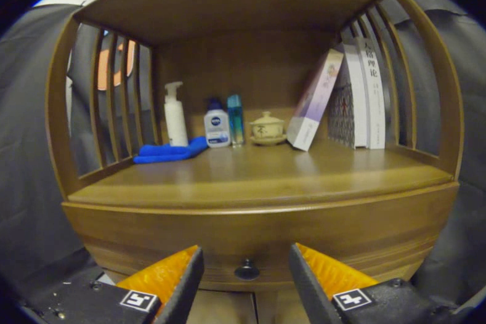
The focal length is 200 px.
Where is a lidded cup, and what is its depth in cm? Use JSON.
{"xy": [267, 128], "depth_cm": 42.7}
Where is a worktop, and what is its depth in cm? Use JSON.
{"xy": [260, 182], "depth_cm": 21.7}
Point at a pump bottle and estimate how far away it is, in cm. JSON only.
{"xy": [174, 113], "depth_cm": 43.4}
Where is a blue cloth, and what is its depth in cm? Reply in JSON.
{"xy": [171, 153], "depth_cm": 38.3}
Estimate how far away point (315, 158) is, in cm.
29.8
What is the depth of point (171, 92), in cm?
42.5
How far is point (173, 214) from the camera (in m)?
0.171
